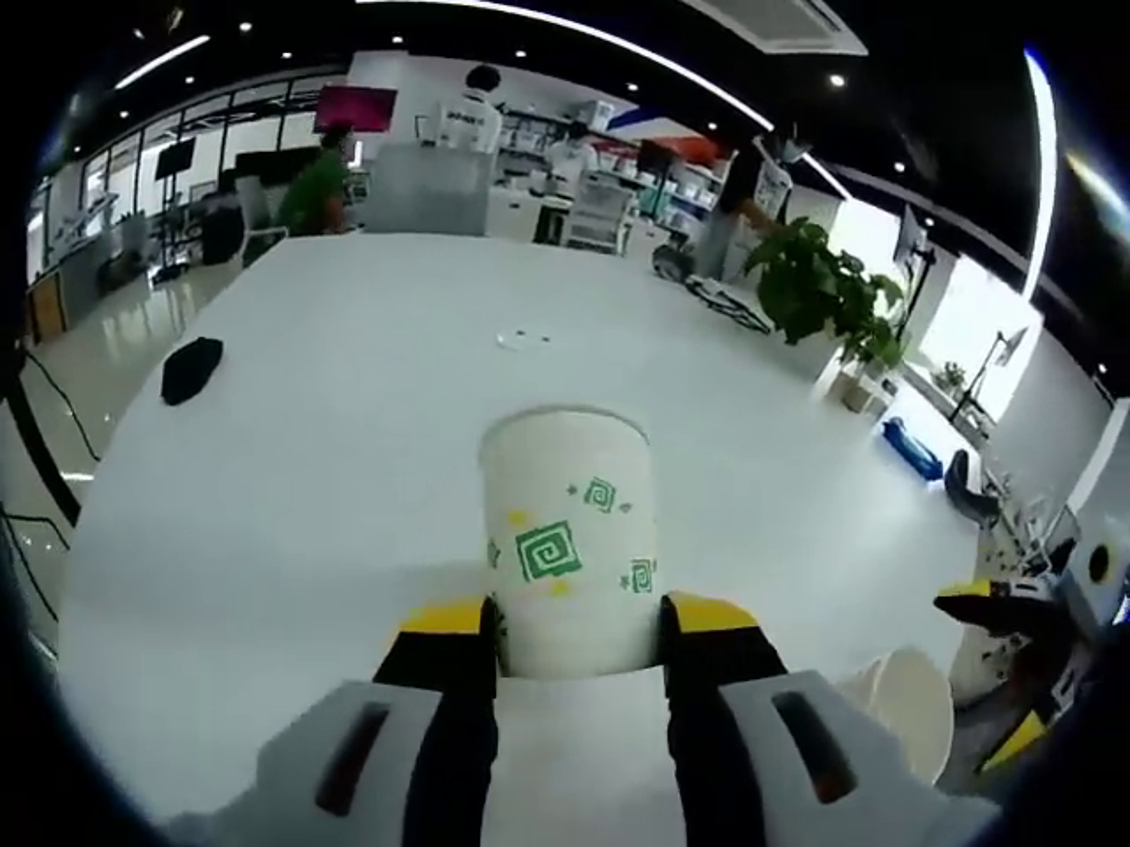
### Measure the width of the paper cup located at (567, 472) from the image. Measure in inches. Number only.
1.9

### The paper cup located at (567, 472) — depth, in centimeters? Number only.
10.5

